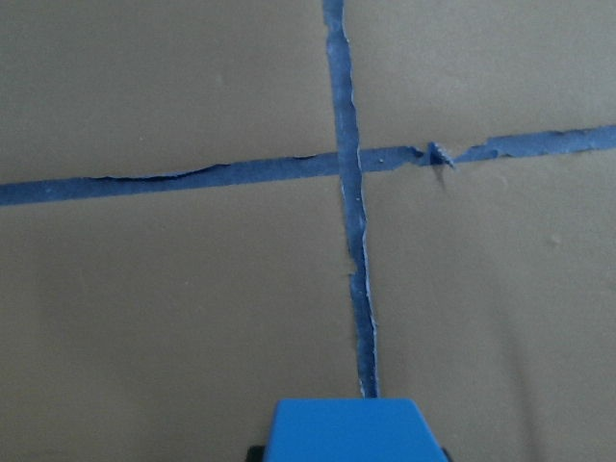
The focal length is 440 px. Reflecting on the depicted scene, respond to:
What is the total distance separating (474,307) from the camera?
184 millimetres

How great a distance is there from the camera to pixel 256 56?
7.76 inches

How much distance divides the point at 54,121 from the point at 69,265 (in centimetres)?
6.5

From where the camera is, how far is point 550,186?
18.6cm

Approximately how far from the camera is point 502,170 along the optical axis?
0.187 meters

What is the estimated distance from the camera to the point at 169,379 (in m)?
0.190

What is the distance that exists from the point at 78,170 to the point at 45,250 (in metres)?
0.038

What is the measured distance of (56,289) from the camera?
0.642 ft

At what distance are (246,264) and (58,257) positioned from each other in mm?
84

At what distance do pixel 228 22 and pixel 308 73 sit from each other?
1.71 inches

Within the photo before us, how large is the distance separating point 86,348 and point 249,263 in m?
0.081

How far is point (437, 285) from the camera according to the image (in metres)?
0.186

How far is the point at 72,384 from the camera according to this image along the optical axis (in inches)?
7.57

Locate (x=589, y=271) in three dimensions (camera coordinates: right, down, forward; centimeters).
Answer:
(11.5, 1.7, 18.2)

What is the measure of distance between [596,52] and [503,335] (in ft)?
0.414

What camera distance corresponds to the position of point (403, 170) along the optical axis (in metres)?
0.190

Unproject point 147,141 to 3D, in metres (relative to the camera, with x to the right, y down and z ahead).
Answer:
(-0.072, -0.039, 0.198)

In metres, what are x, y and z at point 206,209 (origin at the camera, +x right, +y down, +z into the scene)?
(-0.045, -0.009, 0.194)
